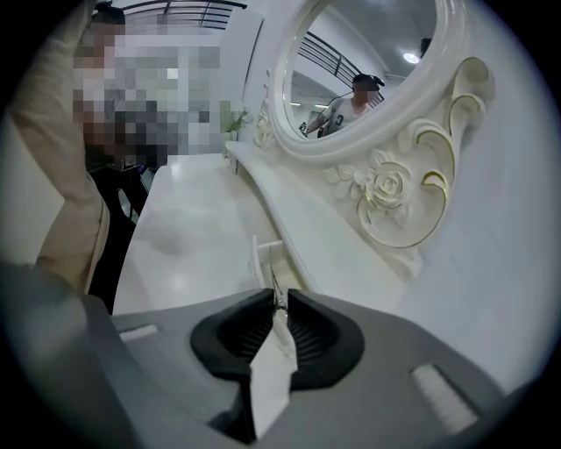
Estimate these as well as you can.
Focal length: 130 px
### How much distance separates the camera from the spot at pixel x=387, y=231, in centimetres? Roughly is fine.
The spot at pixel x=387, y=231 sits about 17 centimetres away.

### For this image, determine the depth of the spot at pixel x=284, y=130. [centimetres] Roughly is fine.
Looks like 34 centimetres.

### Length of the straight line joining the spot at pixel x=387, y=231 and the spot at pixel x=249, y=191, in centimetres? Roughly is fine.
About 38 centimetres, straight-line.

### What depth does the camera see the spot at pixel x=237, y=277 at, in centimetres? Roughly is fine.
About 21 centimetres.

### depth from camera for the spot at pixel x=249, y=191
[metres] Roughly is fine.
Looks like 0.42 metres.

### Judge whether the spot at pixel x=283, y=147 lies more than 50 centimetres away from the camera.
No

